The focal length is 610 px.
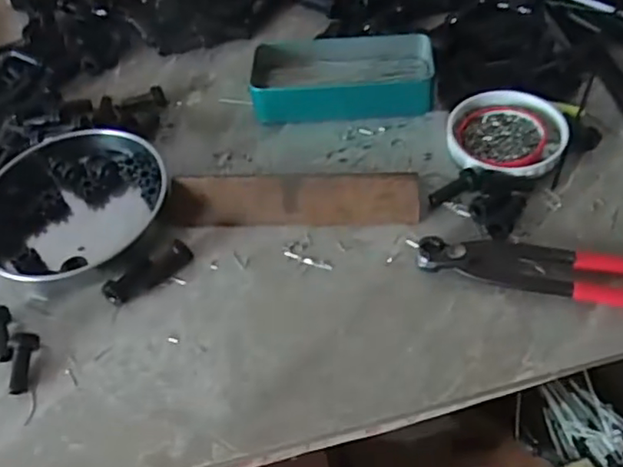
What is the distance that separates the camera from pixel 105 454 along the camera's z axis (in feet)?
1.169

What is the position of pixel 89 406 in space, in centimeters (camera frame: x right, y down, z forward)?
(-13.7, 10.7, 38.0)

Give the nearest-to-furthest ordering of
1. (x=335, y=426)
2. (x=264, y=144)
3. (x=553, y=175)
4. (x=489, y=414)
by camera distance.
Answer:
(x=335, y=426) → (x=553, y=175) → (x=264, y=144) → (x=489, y=414)

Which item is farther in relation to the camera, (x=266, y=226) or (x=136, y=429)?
(x=266, y=226)

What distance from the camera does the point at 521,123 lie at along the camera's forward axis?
481mm

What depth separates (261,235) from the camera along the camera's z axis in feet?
1.491

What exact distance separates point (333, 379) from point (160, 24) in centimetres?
42.0

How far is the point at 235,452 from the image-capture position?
1.154 feet

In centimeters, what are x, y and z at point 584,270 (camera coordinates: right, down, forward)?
(18.1, 2.5, 39.6)

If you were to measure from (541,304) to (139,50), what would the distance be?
456 mm

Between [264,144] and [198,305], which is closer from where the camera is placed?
[198,305]

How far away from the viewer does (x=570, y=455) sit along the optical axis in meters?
1.059

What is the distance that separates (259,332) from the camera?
39.8cm

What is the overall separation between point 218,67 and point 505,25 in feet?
0.903

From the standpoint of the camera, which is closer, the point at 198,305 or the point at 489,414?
the point at 198,305

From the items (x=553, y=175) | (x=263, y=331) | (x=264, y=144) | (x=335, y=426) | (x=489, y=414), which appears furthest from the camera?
(x=489, y=414)

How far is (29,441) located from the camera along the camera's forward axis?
1.208ft

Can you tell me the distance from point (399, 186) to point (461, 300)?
0.096 metres

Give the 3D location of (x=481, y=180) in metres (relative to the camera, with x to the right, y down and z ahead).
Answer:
(0.126, -0.039, 0.445)

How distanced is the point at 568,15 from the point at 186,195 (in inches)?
15.98

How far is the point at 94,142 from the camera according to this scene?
20.01 inches

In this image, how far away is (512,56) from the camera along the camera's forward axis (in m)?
0.540

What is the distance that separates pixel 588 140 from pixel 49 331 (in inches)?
16.41
